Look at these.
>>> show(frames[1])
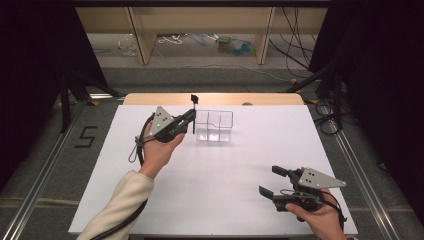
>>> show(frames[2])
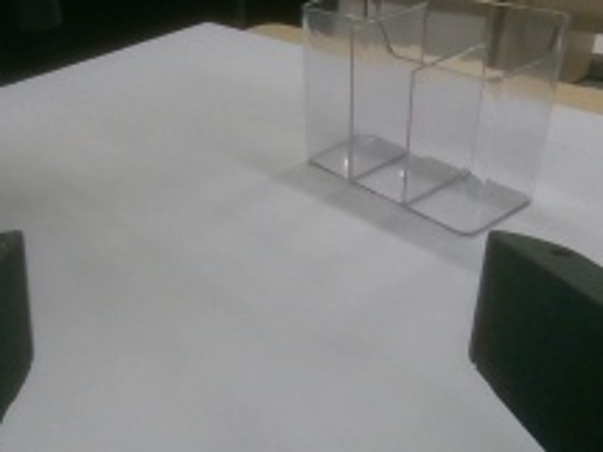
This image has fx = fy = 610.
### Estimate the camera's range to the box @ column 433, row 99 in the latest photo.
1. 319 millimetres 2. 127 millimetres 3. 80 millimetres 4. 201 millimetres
1. 319 millimetres

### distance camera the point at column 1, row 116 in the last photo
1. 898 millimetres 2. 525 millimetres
2. 525 millimetres

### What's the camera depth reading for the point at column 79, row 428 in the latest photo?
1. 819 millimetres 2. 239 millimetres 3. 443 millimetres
2. 239 millimetres

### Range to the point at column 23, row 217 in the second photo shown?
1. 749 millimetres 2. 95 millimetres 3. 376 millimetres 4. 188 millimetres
3. 376 millimetres

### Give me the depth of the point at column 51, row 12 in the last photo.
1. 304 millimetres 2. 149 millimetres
1. 304 millimetres

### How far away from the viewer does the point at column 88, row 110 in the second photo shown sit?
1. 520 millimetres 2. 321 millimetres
1. 520 millimetres

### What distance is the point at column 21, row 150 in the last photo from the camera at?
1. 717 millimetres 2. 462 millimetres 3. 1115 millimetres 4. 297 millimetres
2. 462 millimetres

